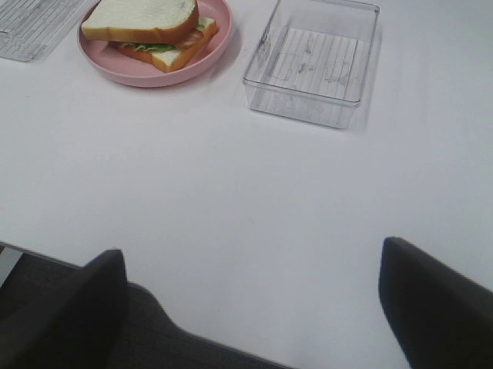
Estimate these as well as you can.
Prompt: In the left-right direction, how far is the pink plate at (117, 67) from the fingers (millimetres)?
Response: Probably 159 mm to the left.

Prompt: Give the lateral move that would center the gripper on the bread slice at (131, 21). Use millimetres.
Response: 133 mm to the left, approximately.

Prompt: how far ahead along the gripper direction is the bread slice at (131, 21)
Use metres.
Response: 0.413 m along the approach axis.

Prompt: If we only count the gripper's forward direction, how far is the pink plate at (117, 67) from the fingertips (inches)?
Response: Looks like 16.5 in.

